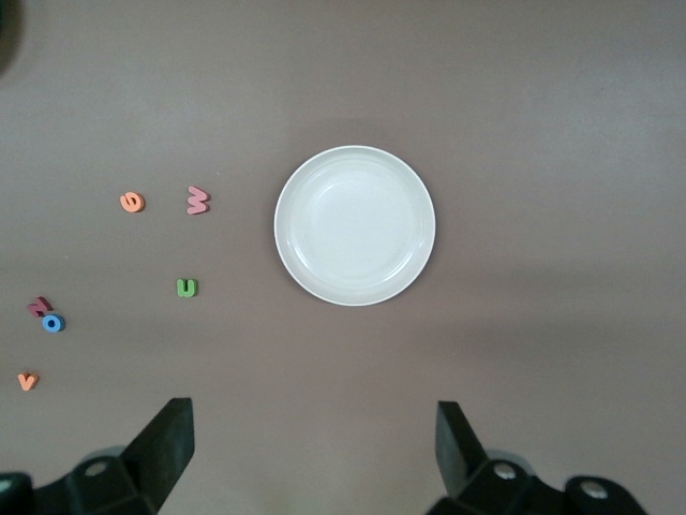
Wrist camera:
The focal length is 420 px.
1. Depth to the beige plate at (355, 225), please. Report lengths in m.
0.529 m.
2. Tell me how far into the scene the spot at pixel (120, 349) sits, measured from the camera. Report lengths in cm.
58.2 cm.
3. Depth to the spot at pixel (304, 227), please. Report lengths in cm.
53.0 cm.
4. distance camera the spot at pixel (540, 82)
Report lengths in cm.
49.3 cm.
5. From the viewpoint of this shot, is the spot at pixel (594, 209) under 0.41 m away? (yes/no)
No.
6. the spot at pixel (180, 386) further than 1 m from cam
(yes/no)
No.
